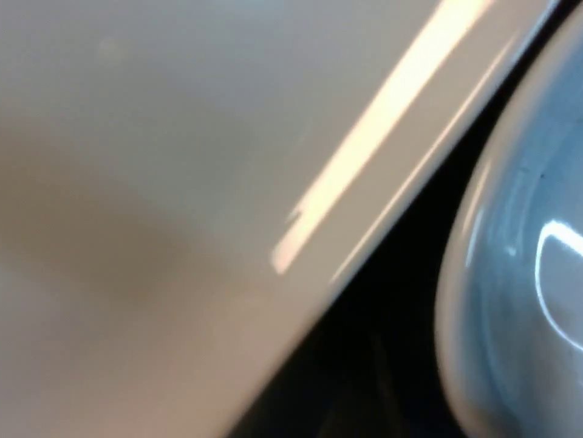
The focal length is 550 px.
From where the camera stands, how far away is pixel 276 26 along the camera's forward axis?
0.343ft

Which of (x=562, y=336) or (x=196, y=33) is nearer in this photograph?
(x=196, y=33)

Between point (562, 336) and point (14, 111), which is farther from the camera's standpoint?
point (562, 336)

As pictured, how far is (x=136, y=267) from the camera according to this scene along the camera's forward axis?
0.355ft

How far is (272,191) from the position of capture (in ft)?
0.364

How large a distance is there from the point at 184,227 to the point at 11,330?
0.124 ft

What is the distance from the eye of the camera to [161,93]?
0.102 metres

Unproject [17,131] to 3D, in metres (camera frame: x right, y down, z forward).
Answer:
(-0.048, -0.015, 0.098)

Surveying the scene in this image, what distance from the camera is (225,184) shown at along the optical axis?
10.9 centimetres

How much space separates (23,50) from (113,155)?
0.023 meters

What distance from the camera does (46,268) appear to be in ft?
0.342

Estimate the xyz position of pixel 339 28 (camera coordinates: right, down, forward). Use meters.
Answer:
(0.009, -0.037, 0.107)

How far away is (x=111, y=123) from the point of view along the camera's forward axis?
0.333ft

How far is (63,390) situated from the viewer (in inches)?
4.33

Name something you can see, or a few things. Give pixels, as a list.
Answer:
- dish [532,274]

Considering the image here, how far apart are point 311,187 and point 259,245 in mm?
16

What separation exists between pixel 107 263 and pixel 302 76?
52mm

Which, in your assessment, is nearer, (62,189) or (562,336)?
(62,189)
